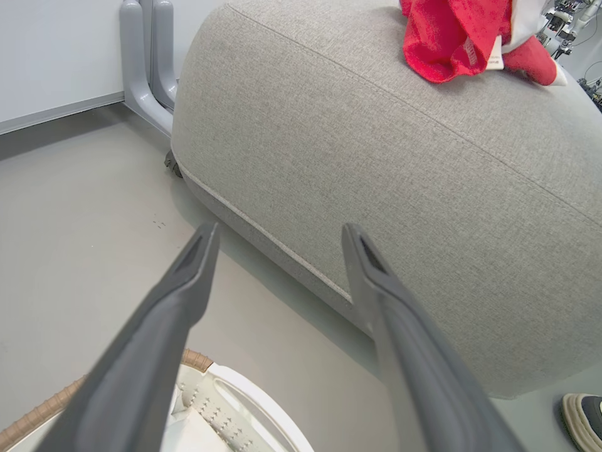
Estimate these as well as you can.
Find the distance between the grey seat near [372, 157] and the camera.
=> 11.2 in
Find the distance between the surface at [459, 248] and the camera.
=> 11.2 in
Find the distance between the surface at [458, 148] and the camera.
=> 10.6 in
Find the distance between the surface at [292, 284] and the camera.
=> 19.9 in
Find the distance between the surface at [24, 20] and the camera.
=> 13.7 in
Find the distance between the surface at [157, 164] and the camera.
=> 22.2 in
